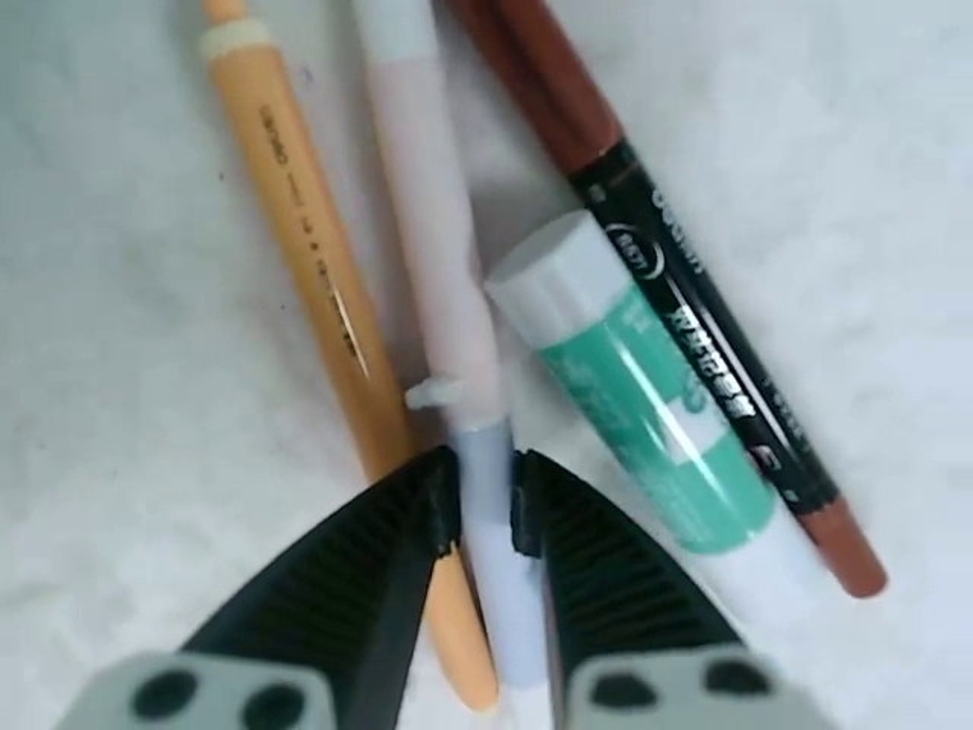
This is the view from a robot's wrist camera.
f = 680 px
### Suppose someone rolled the green glue stick located at (563, 288) directly at the orange pen located at (248, 72). Would it head toward the right or left of the photo?
Left

### If we want the green glue stick located at (563, 288) and the orange pen located at (248, 72) less likely to touch, which way should the orange pen located at (248, 72) be nudged sideways in the picture, right or left?
Left

